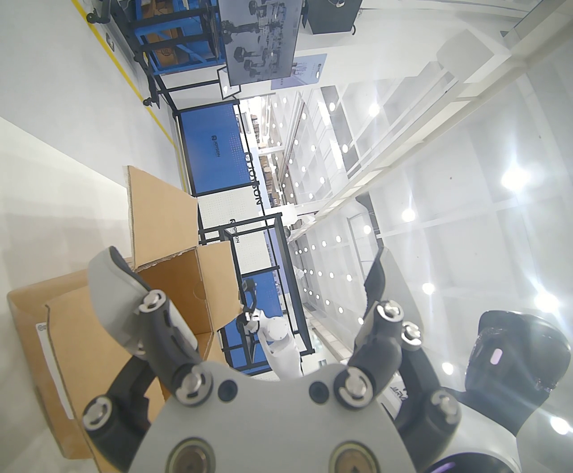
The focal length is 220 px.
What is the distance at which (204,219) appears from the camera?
3311 mm

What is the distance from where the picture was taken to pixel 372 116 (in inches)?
179.53

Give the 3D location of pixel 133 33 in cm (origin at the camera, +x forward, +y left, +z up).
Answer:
(190.0, 136.9, 202.1)

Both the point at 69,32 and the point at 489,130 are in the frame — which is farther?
the point at 489,130

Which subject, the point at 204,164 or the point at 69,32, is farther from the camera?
the point at 204,164

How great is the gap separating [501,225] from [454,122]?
1.99 m

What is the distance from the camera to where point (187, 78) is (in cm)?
304.2

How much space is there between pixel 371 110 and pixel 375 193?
1.87 meters

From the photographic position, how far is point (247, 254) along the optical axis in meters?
3.28

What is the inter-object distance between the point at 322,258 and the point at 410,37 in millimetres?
5198

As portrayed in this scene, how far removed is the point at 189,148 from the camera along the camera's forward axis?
3.37 meters

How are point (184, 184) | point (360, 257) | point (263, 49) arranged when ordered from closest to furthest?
point (263, 49) → point (184, 184) → point (360, 257)

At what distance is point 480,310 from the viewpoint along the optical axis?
137.93 inches

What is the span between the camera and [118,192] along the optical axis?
51.2cm

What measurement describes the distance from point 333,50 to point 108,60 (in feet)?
9.47

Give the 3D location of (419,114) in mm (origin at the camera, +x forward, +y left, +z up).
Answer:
(3853, -2737, 2367)

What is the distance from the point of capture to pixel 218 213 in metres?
3.33

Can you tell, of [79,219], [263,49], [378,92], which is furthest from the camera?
[378,92]

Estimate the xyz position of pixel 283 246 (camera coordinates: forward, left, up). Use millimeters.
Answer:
(1249, -56, -35)

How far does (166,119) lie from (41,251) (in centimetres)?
340.1

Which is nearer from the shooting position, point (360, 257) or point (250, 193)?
point (250, 193)

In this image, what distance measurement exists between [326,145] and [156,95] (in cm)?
417.4

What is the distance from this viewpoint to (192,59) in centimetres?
255.5
